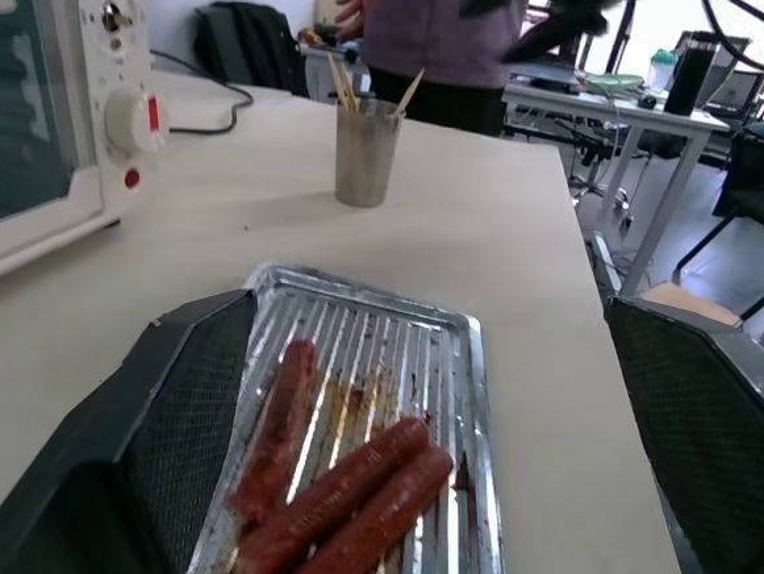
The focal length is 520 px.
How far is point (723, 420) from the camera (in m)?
0.07
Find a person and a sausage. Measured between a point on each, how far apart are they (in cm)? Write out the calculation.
Person: pixel (429, 26), depth ≈ 97.3 cm
Sausage: pixel (328, 490), depth ≈ 19.4 cm
Difference in the image plane ≈ 56.4 cm
Depth difference = 97.3 − 19.4 = 77.9 cm
Distance = √(difference in the image plane² + depth difference²) = √(56.4² + 77.9²) = 96.2 cm
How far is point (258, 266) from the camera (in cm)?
33.5
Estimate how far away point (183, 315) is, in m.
0.08
